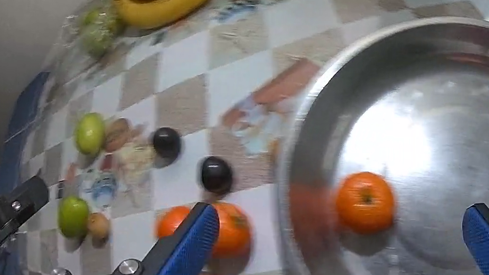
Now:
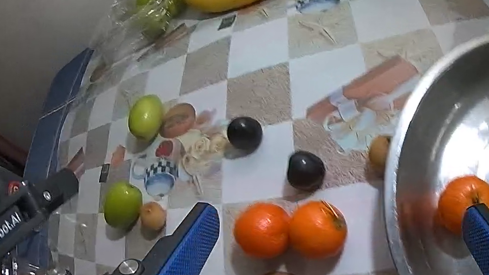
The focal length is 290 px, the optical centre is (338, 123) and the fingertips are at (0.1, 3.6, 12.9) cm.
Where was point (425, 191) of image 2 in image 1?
[323, 189]
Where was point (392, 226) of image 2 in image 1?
[285, 224]
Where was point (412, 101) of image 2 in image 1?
[307, 101]
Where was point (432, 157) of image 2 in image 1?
[330, 155]
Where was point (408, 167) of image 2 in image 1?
[302, 166]
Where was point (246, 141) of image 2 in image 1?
[169, 150]
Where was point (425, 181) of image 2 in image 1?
[322, 179]
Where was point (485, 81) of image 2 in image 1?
[389, 74]
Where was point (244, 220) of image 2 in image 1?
[163, 224]
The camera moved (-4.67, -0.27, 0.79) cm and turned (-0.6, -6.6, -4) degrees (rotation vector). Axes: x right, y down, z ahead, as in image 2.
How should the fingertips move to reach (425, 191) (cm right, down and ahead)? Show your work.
Same point in image 1: (323, 189)
Lens distortion: small
Corrected for the turn = (323, 189) rotated by (0.6, 6.6, 4) degrees = (352, 186)
Shift in x = 352 - 425 = -73 px
Pixels from centre = 352 - 338 = 14 px
Depth = (focal length × move right - pixels from centre × move ahead) / shift = (290 × (-4.67) - 14 × 0.79) / (-73) = (-1354.3 - 11.06) / (-73) = -1365.36 / (-73) = 18.7 cm
Right of the camera ≈ 5.9 cm
Down from the camera ≈ 4.6 cm
Offset = (right, down, depth) - fingertips = (5.9, 4.6, 18.7) - (0.1, 3.6, 12.9) = (5.8, 1.0, 5.8) cm
Between the fingers? no
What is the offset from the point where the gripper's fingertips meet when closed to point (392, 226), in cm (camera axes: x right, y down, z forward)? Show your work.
Same point in image 1: (285, 224)
Lens distortion: too large to triangulate
Estimated depth ≈ 14.9 cm
Right of the camera ≈ 2.9 cm
Down from the camera ≈ 5.6 cm
Offset = (right, down, depth) - fingertips = (2.9, 5.6, 14.9) - (0.1, 3.6, 12.9) = (2.8, 2.0, 2.0) cm
Between the fingers? no
